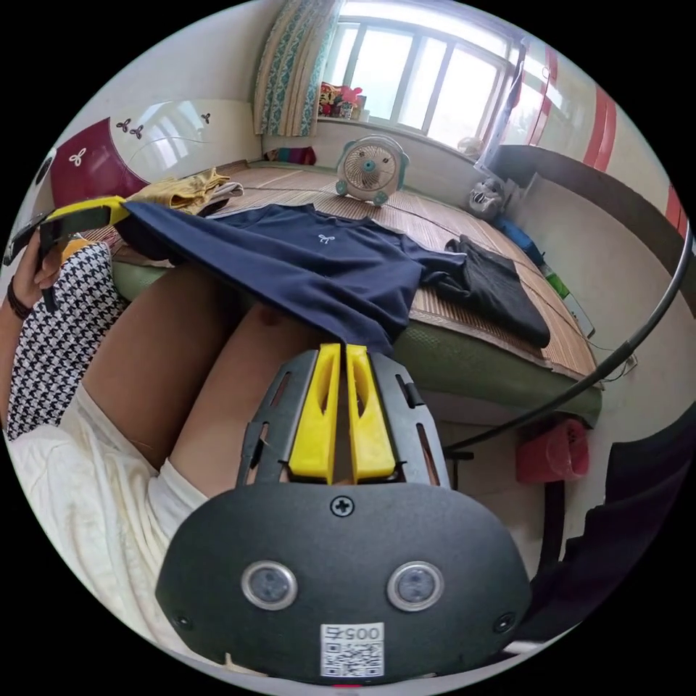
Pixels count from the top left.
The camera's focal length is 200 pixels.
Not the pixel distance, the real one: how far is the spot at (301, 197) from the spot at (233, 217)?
0.345m
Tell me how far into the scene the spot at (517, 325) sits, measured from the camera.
0.402m
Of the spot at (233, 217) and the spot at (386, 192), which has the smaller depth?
the spot at (233, 217)
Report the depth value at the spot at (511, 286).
0.504m
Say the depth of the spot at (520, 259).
0.885m
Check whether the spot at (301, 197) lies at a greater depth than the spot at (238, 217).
yep
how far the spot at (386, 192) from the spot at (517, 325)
0.757m
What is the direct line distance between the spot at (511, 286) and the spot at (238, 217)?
0.876m
